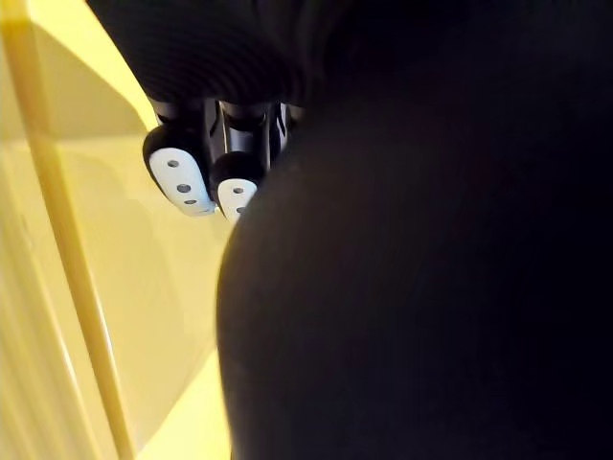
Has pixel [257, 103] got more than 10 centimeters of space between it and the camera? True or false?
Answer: false
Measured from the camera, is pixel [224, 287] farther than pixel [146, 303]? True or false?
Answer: false
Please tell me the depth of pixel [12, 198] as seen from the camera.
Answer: 12.3 centimeters
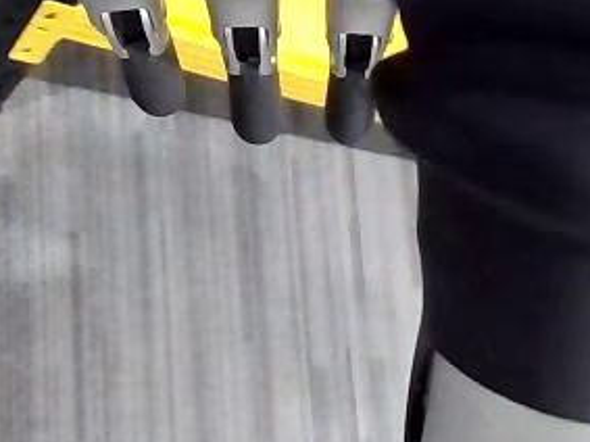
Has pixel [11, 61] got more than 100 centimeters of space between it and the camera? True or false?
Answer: false
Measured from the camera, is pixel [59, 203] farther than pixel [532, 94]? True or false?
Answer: true
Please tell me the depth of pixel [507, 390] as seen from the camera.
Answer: 7.6 centimeters
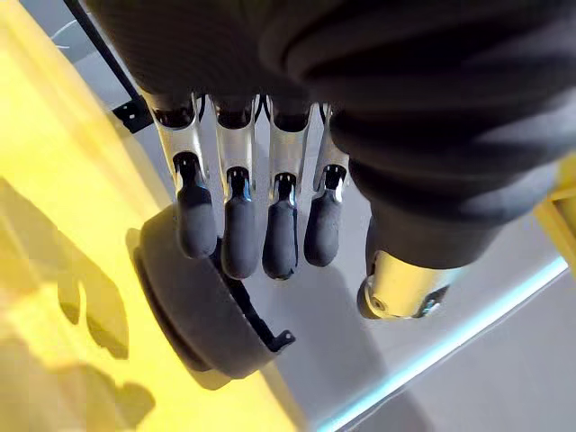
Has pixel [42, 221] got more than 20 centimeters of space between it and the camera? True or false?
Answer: false
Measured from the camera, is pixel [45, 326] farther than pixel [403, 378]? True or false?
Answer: false
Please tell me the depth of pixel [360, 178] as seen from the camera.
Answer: 7.1 centimeters
